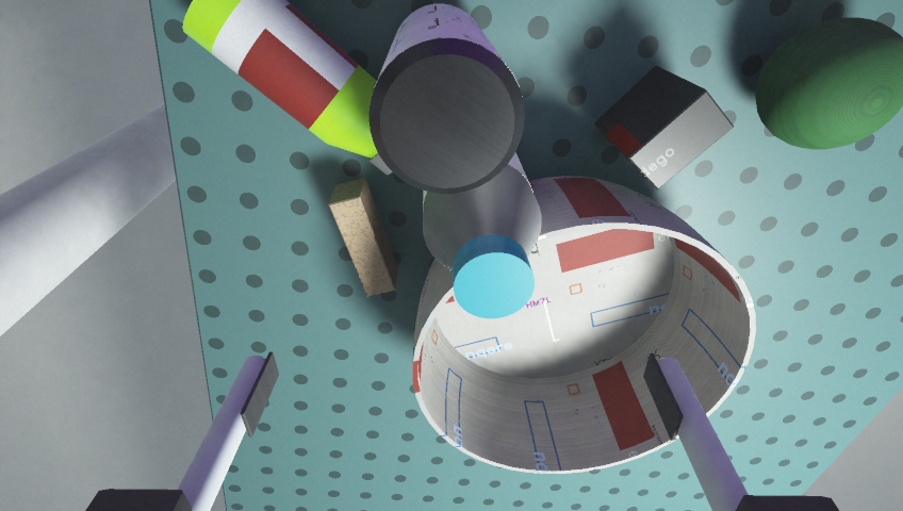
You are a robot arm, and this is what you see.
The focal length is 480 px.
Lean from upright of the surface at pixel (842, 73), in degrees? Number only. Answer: 53
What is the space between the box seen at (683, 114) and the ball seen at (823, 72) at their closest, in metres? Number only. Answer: 0.031
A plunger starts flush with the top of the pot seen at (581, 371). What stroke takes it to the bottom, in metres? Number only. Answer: 0.081
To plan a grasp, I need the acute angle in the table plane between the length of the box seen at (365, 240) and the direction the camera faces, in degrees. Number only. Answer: 10
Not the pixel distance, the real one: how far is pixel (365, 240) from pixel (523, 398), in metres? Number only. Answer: 0.195
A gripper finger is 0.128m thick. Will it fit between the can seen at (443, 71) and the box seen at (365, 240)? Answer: No
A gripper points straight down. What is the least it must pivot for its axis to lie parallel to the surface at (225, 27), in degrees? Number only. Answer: 88
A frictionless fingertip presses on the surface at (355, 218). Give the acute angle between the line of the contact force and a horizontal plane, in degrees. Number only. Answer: 90
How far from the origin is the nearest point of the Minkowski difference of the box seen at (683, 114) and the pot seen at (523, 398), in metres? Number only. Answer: 0.011
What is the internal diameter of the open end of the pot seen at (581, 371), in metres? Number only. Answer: 0.200
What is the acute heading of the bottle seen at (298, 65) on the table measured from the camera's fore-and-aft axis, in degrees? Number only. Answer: 43
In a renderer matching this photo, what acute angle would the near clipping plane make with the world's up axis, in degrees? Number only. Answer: 58
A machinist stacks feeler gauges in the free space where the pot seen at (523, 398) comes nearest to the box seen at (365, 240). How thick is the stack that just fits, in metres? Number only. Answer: 0.018
